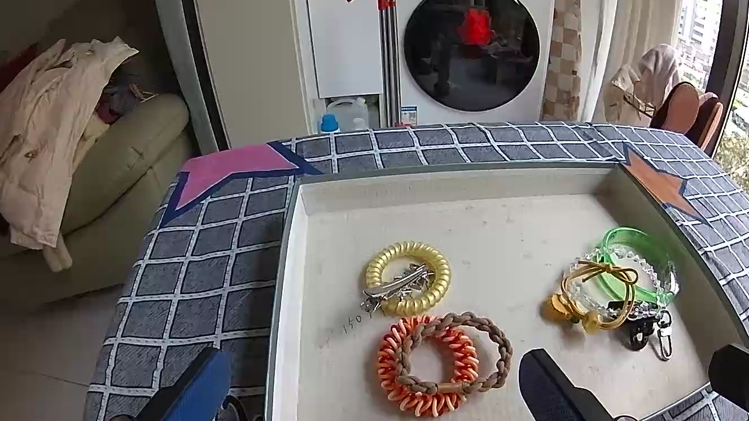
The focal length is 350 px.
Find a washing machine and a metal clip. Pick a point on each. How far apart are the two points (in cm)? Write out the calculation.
Washing machine: at (475, 3), depth ≈ 89.9 cm
Metal clip: at (415, 278), depth ≈ 21.0 cm
Gap across the image ≈ 88.3 cm
Depth gap = 89.9 − 21.0 = 68.9 cm
Total distance = √(gap across the image² + depth gap²) = √(88.3² + 68.9²) = 112.0 cm
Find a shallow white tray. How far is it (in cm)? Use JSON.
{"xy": [509, 227], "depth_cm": 24.9}
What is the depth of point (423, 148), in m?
0.343
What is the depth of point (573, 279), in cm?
20.1
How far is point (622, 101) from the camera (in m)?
0.786
